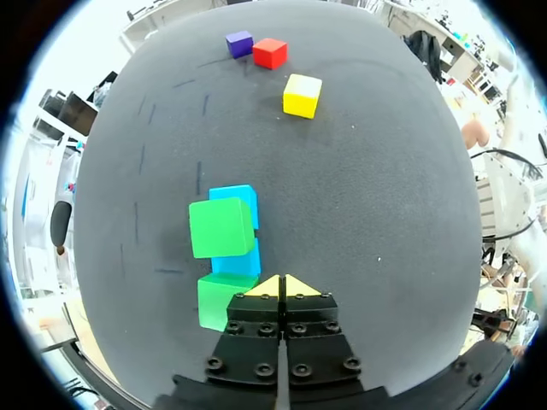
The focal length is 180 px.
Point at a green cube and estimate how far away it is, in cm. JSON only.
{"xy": [220, 222], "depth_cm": 8.8}
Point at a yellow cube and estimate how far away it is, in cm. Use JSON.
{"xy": [302, 89], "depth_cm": 13.2}
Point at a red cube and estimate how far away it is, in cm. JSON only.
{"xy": [262, 55], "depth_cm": 15.4}
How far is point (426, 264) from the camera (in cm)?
13.9
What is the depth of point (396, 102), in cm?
16.7
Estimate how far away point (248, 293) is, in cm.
8.0
